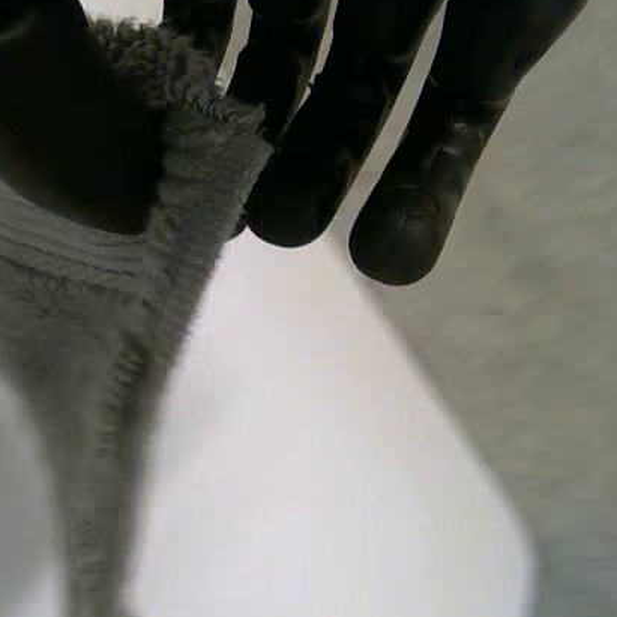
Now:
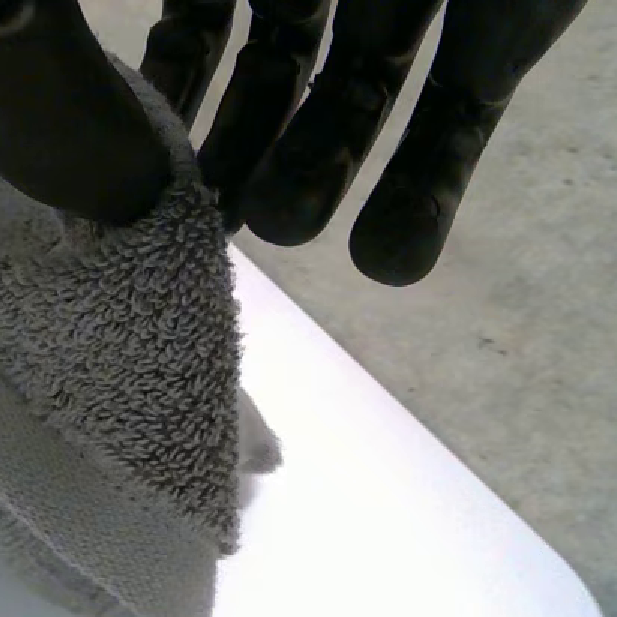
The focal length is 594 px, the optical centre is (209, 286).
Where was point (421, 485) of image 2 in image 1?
[404, 420]
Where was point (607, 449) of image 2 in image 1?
[580, 429]
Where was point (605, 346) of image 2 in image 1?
[606, 338]
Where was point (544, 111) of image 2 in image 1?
[612, 107]
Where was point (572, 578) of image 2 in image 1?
[517, 530]
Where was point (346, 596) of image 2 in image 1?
[314, 483]
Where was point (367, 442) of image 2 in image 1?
[366, 373]
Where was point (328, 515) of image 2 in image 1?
[315, 420]
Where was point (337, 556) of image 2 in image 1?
[315, 452]
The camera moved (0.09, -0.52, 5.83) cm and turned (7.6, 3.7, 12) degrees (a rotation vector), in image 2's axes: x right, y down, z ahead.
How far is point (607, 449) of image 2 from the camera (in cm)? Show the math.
Match in image 1: (580, 429)
Lens distortion: small
Without the rotation = (580, 429) rotated by (-7.6, -3.7, -12) degrees = (569, 430)
Shift in x = 569 - 607 = -38 px
Pixels from centre = 569 - 209 = 360 px
Depth = (focal length · move right - pixels from centre · move ahead) / shift = (594 · 0.09 - 360 · 5.83) / (-38) = (53.46 - 2098.8) / (-38) = -2045.34 / (-38) = 53.8 cm
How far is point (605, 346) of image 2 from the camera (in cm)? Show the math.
Match in image 1: (606, 338)
Lens distortion: small
Without the rotation = (606, 338) rotated by (-7.6, -3.7, -12) degrees = (567, 336)
Shift in x = 567 - 605 = -38 px
Pixels from centre = 567 - 209 = 358 px
Depth = (focal length · move right - pixels from centre · move ahead) / shift = (594 · 0.09 - 358 · 5.83) / (-38) = (53.46 - 2087.14) / (-38) = -2033.68 / (-38) = 53.5 cm
